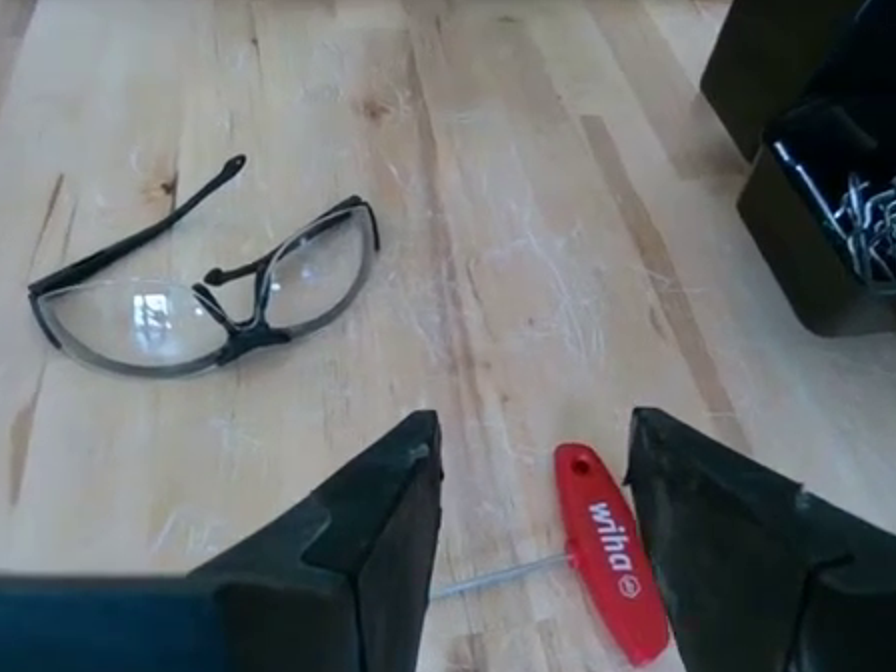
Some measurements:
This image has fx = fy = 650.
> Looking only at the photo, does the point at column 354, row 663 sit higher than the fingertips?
no
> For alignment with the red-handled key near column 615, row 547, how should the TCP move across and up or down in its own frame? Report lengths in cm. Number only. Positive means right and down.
(3.7, 8.9)
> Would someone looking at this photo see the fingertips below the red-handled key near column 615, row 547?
no
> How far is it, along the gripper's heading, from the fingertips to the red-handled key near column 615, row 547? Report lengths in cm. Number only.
8.3
